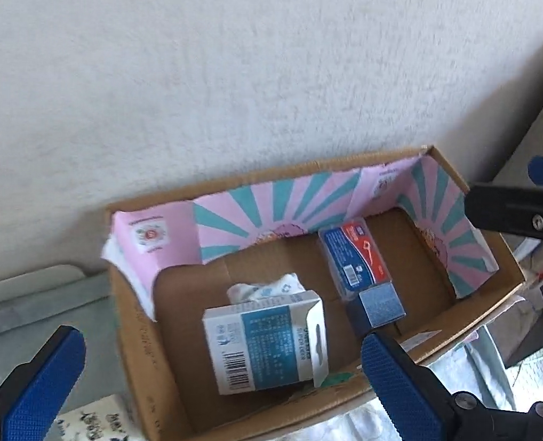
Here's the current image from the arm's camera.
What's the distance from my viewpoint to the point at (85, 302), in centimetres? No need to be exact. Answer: 28 cm.
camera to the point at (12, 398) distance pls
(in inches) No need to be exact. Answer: 2 in.
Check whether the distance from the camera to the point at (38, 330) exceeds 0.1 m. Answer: Yep.
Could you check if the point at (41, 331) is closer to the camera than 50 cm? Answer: Yep.
